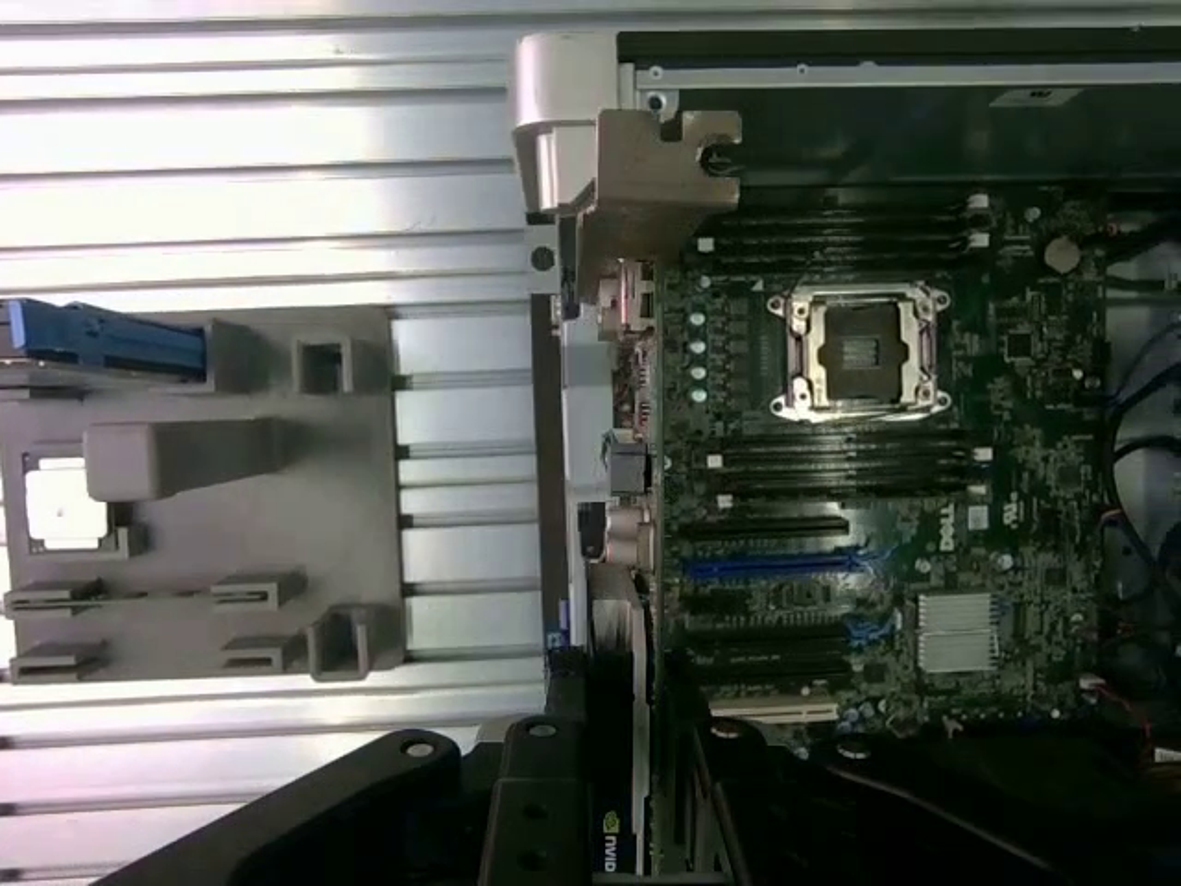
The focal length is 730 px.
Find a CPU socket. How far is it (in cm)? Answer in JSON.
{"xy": [858, 336], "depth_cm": 39.9}
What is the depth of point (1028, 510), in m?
0.410
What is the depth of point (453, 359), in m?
0.415
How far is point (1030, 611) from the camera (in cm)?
41.4
